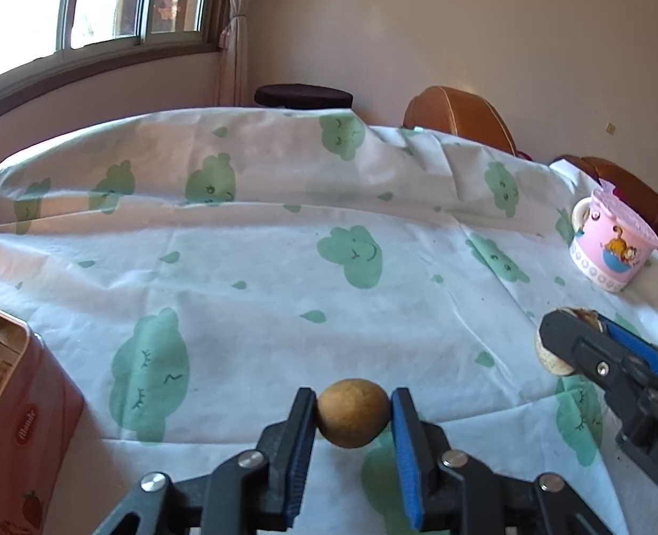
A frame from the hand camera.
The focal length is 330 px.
> Which has the larger depth value, the cloth-covered bench at 267,293 or the small round brown fruit at 352,414?
The cloth-covered bench
> Which is more close to camera, the point at 91,230 or the point at 84,315?
The point at 84,315
> Depth of the point at 257,185 from the viewer?
~25.8 centimeters
> Checking: how far is the point at 450,305 from my camera right now?
~19.4 centimeters
